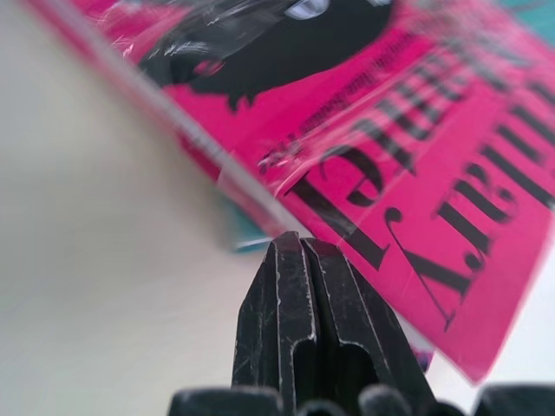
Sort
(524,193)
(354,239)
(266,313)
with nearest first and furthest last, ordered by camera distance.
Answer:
1. (266,313)
2. (354,239)
3. (524,193)

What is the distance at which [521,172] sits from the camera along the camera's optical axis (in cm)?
14.4

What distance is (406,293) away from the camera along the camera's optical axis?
11.3 cm

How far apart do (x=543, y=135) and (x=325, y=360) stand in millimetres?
157

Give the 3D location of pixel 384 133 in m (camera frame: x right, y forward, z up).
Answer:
(0.042, 0.130, 0.029)

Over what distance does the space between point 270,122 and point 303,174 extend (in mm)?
22

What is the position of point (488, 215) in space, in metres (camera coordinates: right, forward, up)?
(0.084, 0.134, -0.003)

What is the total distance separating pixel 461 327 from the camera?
0.375 ft

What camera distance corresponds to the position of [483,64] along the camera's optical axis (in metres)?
0.155

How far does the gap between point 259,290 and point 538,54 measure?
0.624ft

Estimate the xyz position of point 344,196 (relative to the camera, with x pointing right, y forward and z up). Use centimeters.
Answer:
(2.4, 11.8, 0.4)

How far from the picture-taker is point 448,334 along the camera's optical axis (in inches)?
4.42

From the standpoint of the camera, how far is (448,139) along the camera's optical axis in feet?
0.457

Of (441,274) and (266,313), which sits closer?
(266,313)

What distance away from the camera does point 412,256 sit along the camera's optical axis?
0.118 metres

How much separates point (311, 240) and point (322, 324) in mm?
25

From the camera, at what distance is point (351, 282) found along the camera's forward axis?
7.0 cm

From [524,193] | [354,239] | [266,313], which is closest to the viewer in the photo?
[266,313]

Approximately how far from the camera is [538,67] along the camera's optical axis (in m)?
0.165

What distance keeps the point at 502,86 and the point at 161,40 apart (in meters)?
0.148

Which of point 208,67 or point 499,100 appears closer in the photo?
point 208,67

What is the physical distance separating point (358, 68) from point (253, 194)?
0.067m

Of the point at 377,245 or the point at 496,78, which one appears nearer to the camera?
the point at 377,245
